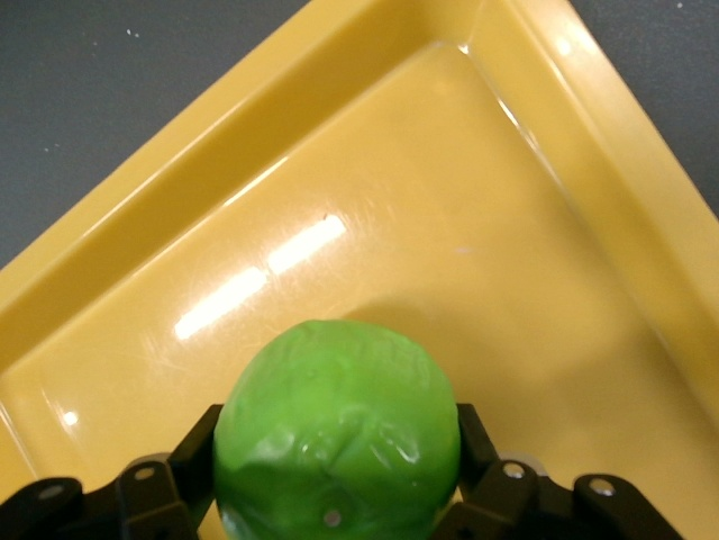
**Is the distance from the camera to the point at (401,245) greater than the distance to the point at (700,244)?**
Yes

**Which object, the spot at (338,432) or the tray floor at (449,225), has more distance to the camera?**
The tray floor

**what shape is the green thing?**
roughly round, with some dents

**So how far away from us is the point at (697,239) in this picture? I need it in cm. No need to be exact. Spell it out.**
Thirteen centimetres

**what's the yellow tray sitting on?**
a dark grey surface

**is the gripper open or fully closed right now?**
It's partly open, with its fingers apart on either side of the green object.

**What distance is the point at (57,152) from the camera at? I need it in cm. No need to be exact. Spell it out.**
Twenty-two centimetres

